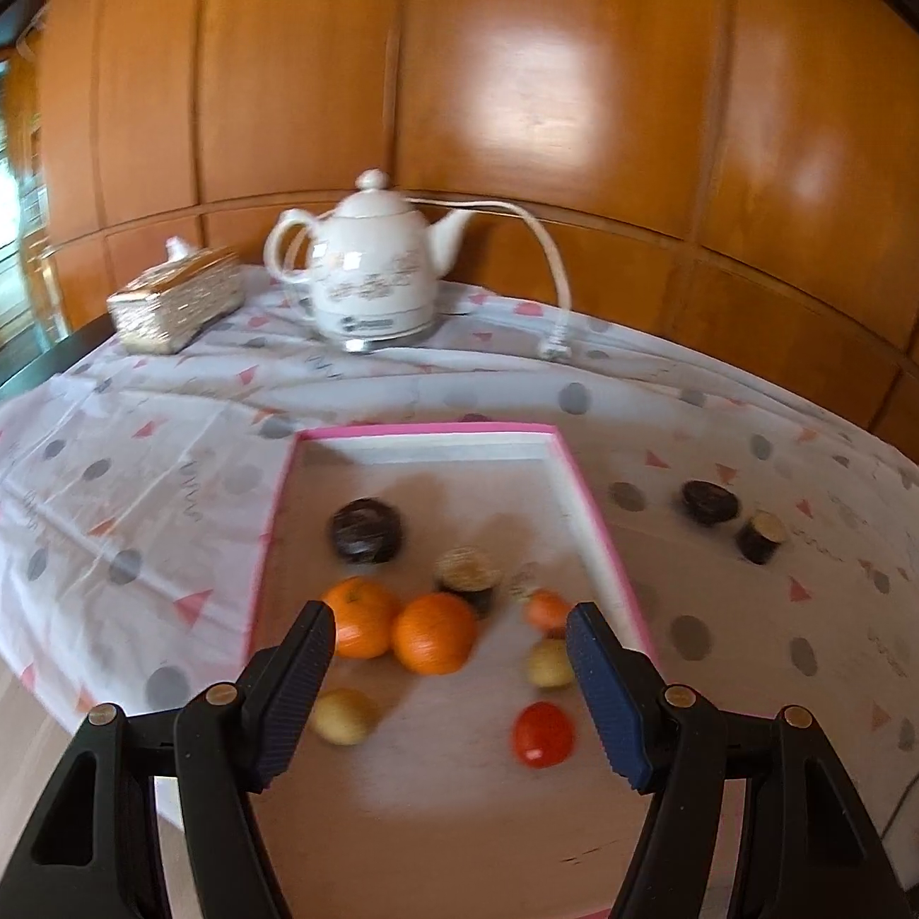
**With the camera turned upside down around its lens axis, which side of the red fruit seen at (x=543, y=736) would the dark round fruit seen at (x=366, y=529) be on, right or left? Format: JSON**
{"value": "right"}

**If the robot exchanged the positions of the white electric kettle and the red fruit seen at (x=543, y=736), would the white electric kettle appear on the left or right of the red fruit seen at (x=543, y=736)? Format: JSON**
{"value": "right"}

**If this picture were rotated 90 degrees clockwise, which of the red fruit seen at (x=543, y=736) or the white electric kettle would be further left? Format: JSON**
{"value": "the red fruit"}

